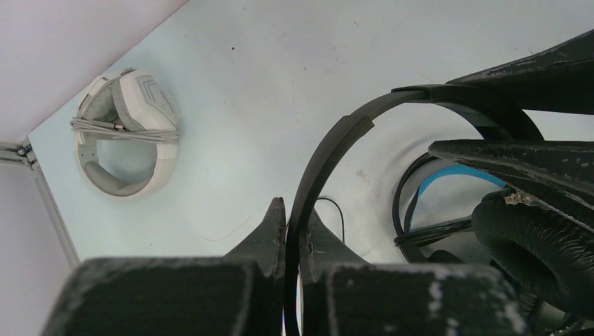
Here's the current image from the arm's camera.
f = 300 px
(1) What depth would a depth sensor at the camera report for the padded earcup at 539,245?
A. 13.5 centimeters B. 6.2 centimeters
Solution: A
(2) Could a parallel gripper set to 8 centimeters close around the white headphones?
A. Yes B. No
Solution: B
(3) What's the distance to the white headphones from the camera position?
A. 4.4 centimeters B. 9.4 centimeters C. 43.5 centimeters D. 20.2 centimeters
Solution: C
